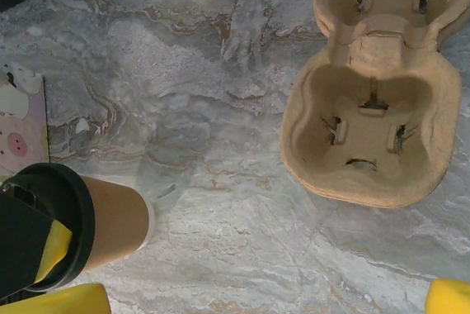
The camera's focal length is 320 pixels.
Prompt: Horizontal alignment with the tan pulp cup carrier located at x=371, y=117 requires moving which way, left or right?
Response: Right

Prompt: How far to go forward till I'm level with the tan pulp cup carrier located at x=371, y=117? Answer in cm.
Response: 16.9 cm

